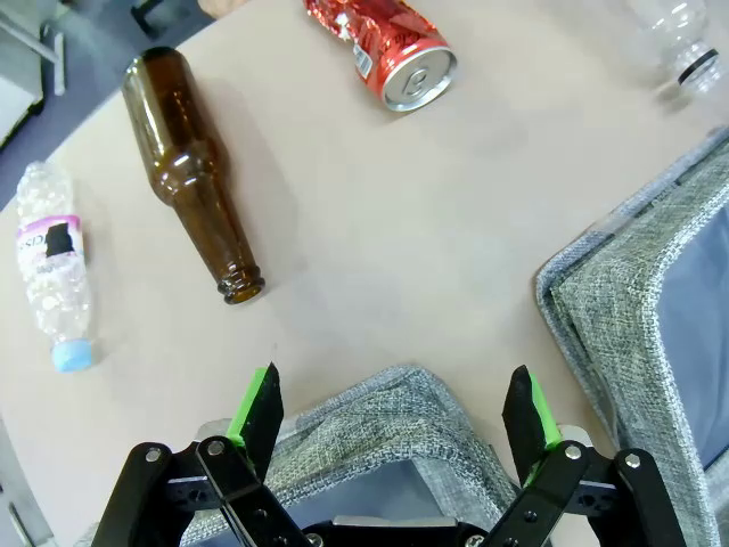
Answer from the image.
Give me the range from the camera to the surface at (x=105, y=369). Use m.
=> about 0.239 m
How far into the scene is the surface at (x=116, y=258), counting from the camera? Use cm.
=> about 24.5 cm
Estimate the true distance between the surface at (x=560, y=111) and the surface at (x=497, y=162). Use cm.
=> about 5.6 cm
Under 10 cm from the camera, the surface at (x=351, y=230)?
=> no
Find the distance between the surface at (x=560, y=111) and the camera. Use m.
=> about 0.211 m
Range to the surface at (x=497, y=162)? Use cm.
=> about 21.4 cm
